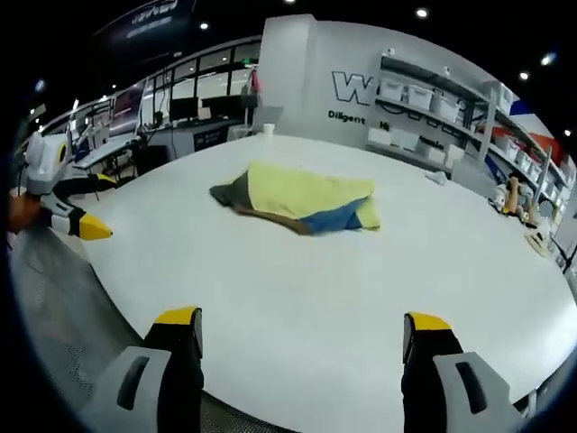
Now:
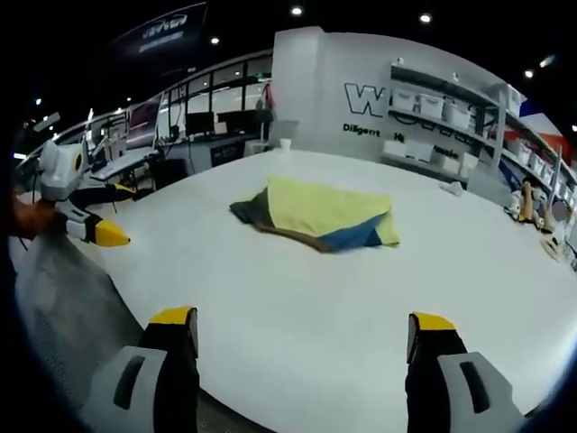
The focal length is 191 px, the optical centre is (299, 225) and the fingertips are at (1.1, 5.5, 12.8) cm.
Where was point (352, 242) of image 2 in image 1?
[332, 224]
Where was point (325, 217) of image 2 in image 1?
[305, 201]
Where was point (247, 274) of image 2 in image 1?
[226, 257]
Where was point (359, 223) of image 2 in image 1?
[339, 206]
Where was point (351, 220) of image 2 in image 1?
[331, 204]
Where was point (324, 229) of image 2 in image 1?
[303, 212]
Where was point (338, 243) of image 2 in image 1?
[318, 225]
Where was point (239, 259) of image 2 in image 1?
[218, 242]
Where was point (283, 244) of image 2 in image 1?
[262, 227]
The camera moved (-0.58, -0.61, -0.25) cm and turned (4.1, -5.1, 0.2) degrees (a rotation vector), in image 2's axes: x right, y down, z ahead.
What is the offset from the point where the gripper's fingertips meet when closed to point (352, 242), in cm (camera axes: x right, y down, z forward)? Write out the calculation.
Same point in image 1: (332, 224)
Lens distortion: small
Without the rotation = (332, 224) rotated by (-4.1, 5.1, -0.2) degrees = (350, 238)
Disparity in y = 238 - 242 = -4 px, too small to triangulate
Depth by eye ~ 31.5 cm
Right of the camera ~ 8.9 cm
Down from the camera ~ 2.9 cm
Offset = (right, down, depth) - fingertips = (8.9, 2.9, 31.5) - (1.1, 5.5, 12.8) = (7.8, -2.6, 18.7) cm
Between the fingers? no
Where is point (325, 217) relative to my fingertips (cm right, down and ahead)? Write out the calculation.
Same point in image 1: (305, 201)
Lens distortion: small
Without the rotation = (305, 201) rotated by (-4.1, 5.1, -0.2) degrees = (322, 215)
Disparity in x = 322 - 325 = -3 px, too small to triangulate
Depth by eye ~ 38.3 cm
Right of the camera ~ 5.1 cm
Down from the camera ~ -1.5 cm
Offset = (right, down, depth) - fingertips = (5.1, -1.5, 38.3) - (1.1, 5.5, 12.8) = (4.0, -7.0, 25.5) cm
Between the fingers? no
